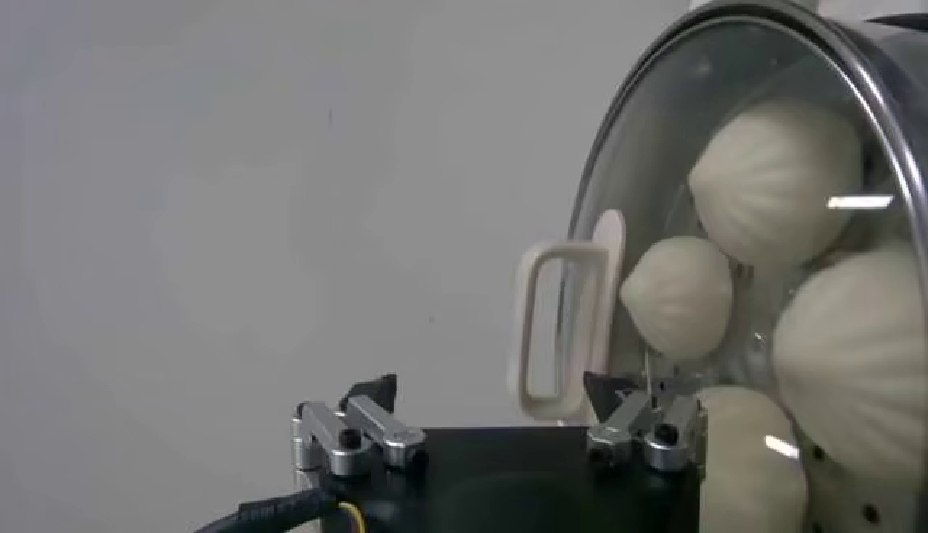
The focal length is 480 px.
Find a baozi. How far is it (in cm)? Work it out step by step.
Position in the image: (776, 174)
Edges: (712, 138), (845, 224)
Apparent size = √((845 − 712)² + (224 − 138)²) = 158 px
Real size ≈ 6.7 cm
Depth = focal length × real size ÷ apparent size = 480 × 6.7 ÷ 158 = 20.4 cm
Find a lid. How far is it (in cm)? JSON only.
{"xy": [638, 160], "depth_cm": 30.0}
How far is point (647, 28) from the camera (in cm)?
55.0
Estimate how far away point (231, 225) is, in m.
0.555
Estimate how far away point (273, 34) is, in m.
0.529
